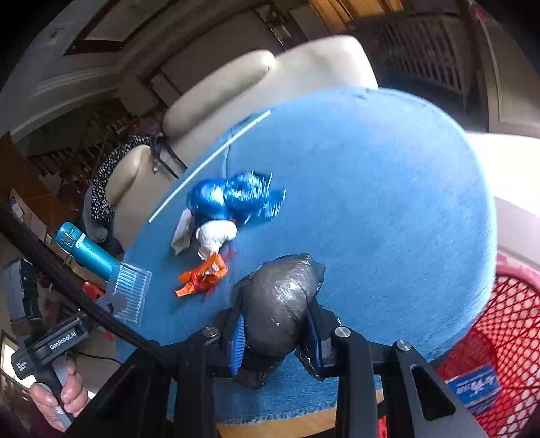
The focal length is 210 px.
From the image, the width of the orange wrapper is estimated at 3.3 cm.
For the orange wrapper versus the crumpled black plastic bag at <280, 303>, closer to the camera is the crumpled black plastic bag.
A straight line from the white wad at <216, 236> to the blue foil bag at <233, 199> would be 5.2 cm long.
